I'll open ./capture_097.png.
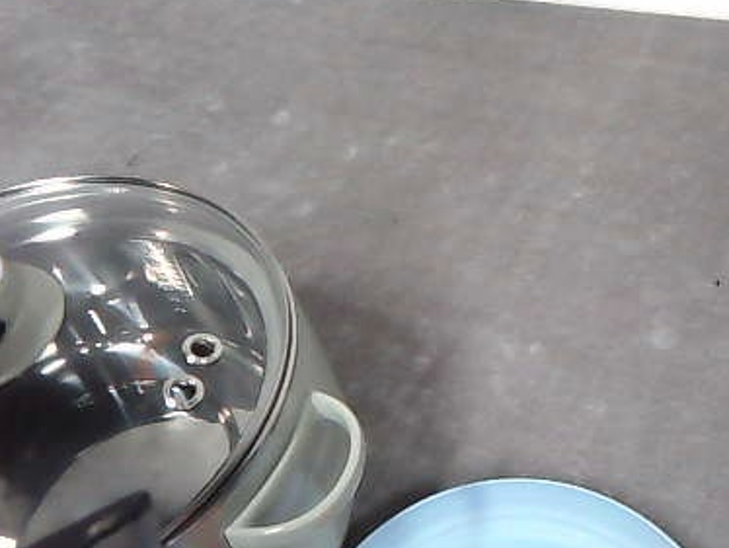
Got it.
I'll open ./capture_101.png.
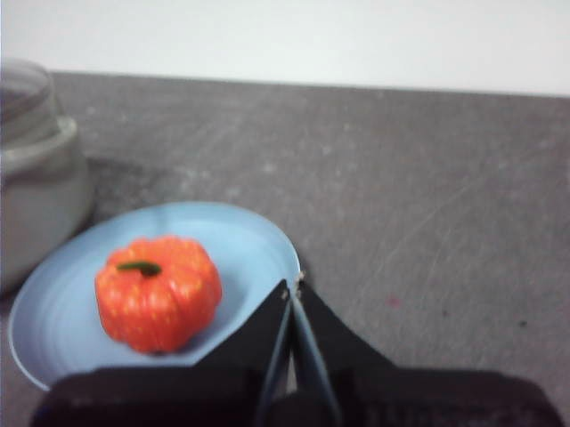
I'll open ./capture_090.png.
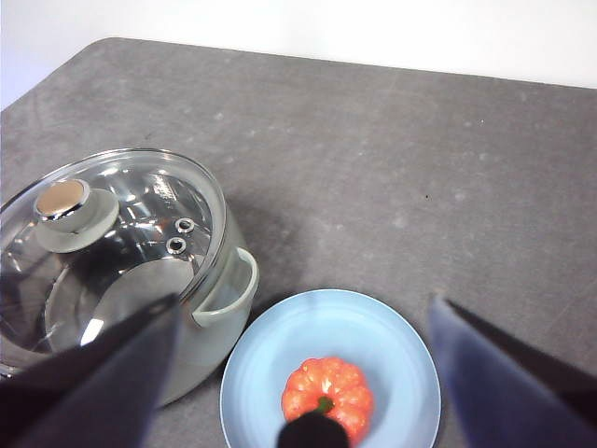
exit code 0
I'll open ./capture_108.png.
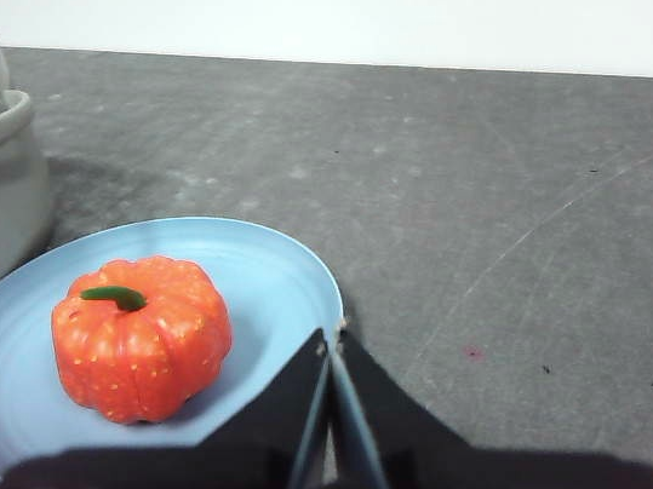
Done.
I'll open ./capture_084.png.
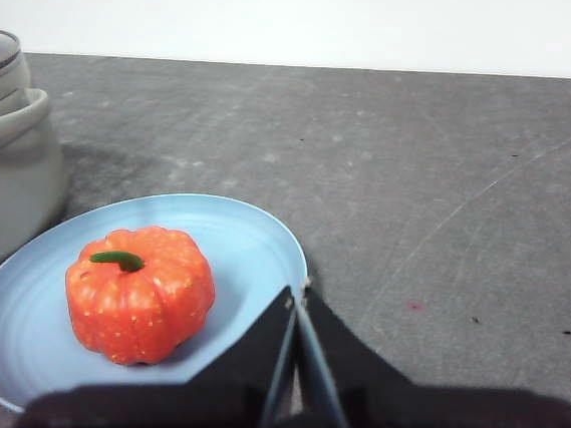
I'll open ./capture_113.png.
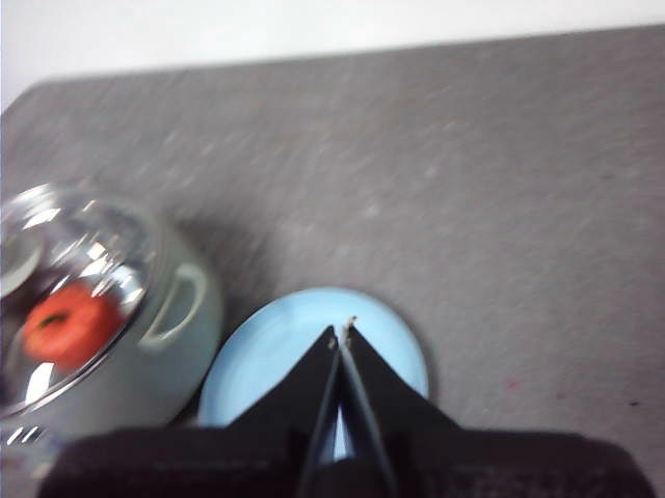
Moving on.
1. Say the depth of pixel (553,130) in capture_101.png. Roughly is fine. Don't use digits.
fifty-five centimetres
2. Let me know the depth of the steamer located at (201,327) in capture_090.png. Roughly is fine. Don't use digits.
thirty-five centimetres
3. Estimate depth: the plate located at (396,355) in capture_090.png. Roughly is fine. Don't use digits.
forty-one centimetres
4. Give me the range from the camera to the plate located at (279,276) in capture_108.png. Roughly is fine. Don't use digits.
thirty-four centimetres
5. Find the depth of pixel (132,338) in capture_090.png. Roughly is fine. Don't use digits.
ten centimetres
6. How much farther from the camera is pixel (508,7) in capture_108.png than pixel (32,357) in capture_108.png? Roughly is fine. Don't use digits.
thirty-eight centimetres
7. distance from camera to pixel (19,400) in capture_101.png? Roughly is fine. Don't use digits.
twenty-five centimetres
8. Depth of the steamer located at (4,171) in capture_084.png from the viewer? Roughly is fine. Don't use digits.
twenty-nine centimetres
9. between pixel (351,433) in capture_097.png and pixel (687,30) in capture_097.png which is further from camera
pixel (687,30) in capture_097.png
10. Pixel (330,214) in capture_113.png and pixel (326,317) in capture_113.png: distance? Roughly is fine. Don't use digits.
fourteen centimetres
